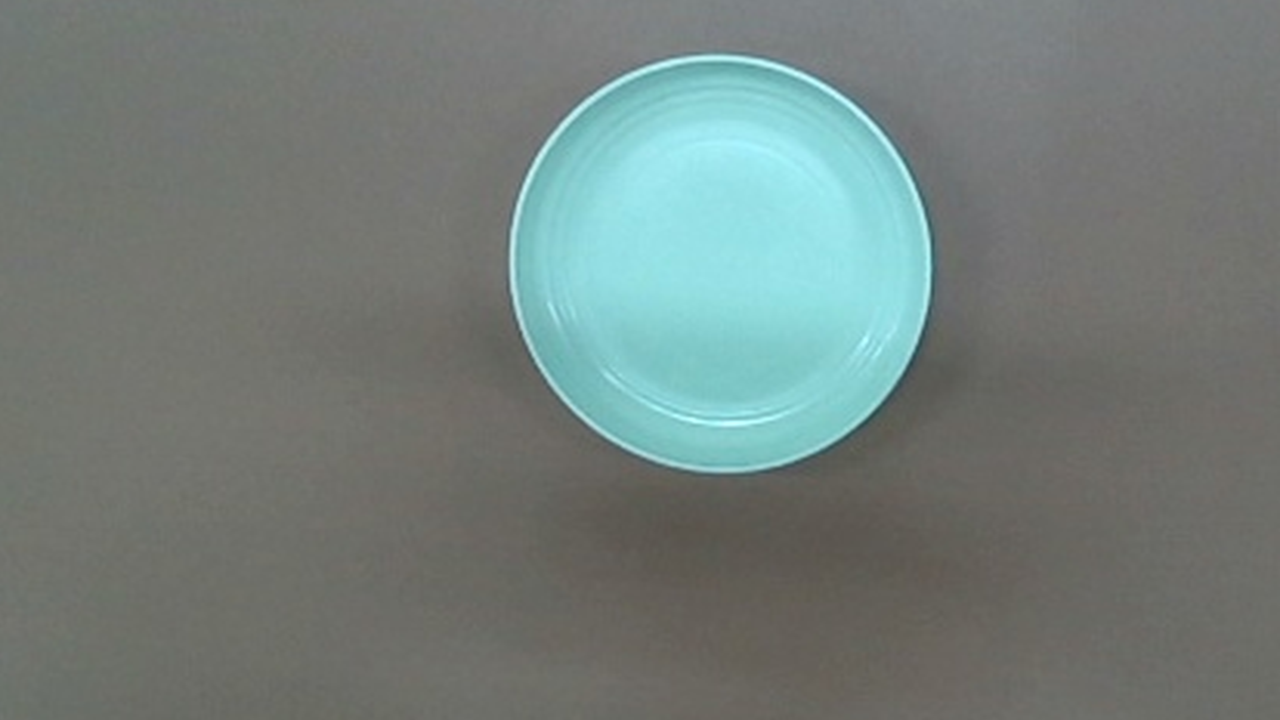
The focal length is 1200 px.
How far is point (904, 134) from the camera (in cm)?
57.0
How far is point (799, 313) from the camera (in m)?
0.58
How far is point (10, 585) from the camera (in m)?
0.64
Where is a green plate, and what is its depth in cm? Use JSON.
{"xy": [718, 242], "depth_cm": 58.1}
